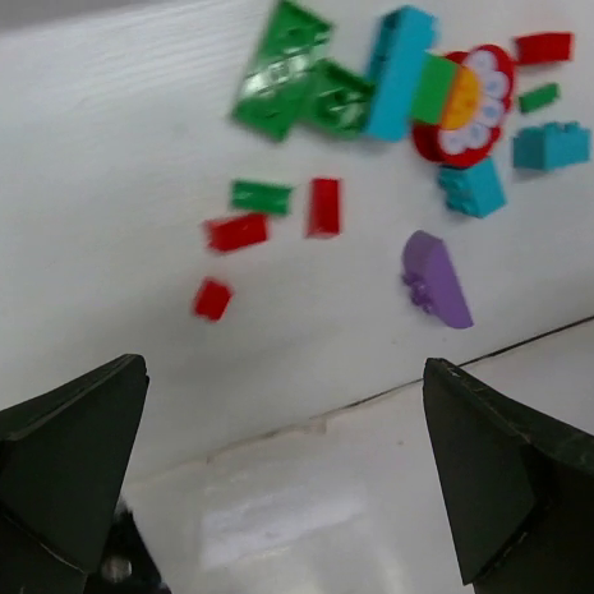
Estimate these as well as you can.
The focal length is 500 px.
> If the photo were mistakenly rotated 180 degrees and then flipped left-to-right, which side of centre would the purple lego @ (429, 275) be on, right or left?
right
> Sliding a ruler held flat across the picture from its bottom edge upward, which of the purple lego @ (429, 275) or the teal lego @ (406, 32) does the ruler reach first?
the purple lego
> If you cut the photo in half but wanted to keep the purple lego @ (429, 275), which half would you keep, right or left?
right
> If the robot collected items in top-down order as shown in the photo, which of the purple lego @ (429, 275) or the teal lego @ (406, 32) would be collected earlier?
the teal lego
